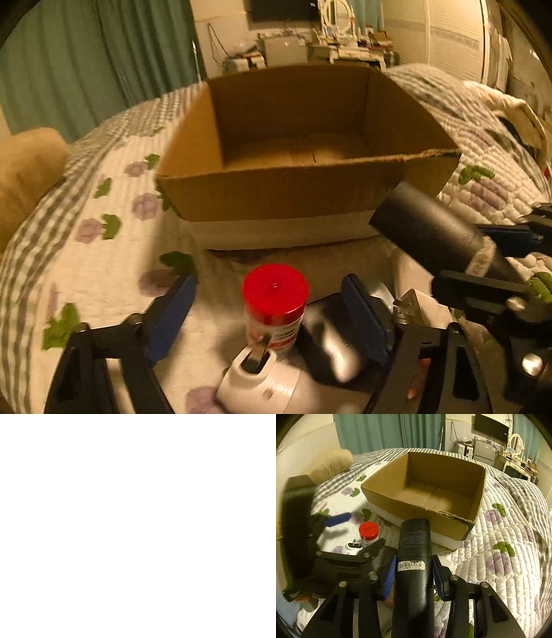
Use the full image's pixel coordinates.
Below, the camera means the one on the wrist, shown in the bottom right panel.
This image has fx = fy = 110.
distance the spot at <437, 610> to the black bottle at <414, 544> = 0.10 m.
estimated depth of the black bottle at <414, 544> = 0.11 m.
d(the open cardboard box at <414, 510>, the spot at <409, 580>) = 0.09 m.
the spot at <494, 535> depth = 0.17 m.
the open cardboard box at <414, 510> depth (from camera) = 0.15 m.
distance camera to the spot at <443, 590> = 0.06 m.
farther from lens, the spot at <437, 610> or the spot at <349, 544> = The spot at <349, 544>.
